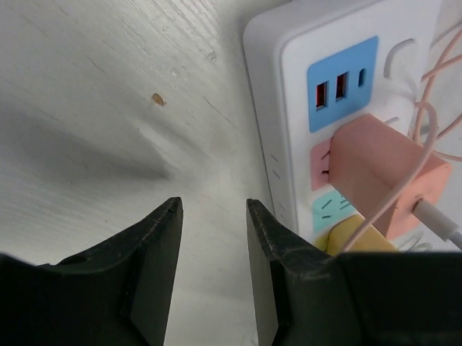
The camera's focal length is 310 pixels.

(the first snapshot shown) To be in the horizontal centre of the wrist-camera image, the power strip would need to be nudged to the left.
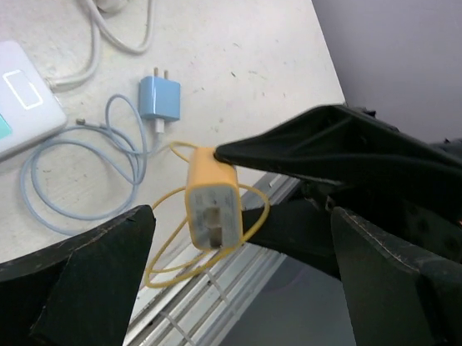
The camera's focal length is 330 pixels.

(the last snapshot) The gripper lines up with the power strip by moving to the left.
